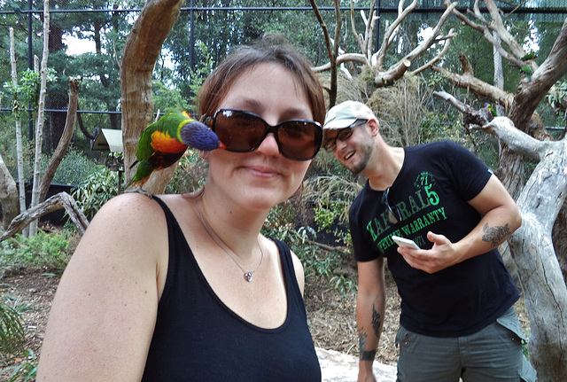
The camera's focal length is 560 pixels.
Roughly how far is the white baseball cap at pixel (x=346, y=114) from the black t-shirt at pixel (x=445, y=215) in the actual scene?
I'd say 0.51 m.
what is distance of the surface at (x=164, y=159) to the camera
Somewhere near 1.78 m.
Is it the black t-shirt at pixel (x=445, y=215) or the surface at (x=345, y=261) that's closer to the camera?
The black t-shirt at pixel (x=445, y=215), it seems.
